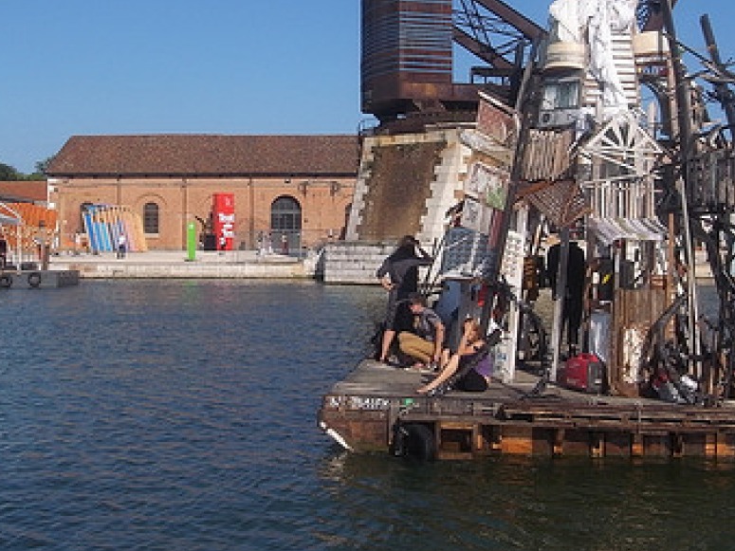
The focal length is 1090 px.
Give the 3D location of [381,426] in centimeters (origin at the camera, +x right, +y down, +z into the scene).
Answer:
(18, 180, 1318)

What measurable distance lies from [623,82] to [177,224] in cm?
6136

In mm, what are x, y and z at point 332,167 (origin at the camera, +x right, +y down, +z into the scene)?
(-2290, -7163, 71933)

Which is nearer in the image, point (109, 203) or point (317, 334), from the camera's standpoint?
point (317, 334)

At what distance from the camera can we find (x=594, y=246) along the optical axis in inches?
568

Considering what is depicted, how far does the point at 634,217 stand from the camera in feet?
44.6

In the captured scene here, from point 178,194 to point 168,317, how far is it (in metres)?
42.0

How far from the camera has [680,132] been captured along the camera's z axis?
45.3 ft

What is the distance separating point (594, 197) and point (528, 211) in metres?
1.13

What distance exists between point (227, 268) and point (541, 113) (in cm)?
3884

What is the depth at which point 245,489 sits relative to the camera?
485 inches

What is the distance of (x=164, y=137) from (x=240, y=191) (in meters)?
8.18

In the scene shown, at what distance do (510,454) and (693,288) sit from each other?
3.09 metres

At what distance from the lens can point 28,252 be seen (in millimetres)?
60712

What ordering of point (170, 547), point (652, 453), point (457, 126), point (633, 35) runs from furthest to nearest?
point (457, 126)
point (633, 35)
point (652, 453)
point (170, 547)

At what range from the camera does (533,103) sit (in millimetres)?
15545

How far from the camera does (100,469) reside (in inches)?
526

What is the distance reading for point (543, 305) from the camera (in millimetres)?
33004

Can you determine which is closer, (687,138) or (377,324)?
(687,138)

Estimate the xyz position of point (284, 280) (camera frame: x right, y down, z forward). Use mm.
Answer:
(-3823, 197, 51443)

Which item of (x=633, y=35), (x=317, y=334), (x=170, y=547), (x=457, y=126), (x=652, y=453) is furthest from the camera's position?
(x=457, y=126)

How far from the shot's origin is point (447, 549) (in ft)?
33.1

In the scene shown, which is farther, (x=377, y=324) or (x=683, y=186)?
(x=377, y=324)
